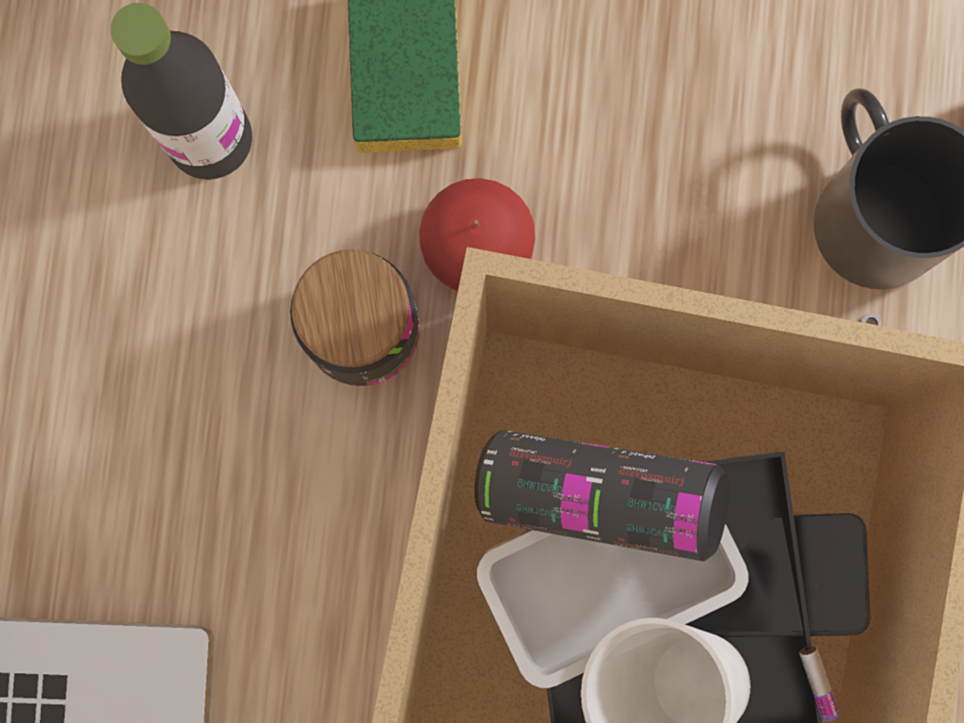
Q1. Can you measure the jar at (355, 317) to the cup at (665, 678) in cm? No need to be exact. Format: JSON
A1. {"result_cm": 29}

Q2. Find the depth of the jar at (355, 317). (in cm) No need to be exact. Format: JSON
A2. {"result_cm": 102}

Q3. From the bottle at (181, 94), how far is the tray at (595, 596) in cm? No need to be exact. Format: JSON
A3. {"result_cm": 38}

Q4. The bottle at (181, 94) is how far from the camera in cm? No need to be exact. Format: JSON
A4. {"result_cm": 98}

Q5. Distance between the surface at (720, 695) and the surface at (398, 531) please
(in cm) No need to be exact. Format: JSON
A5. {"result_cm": 25}

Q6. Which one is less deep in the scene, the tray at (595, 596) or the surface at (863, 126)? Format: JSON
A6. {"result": "tray at (595, 596)"}

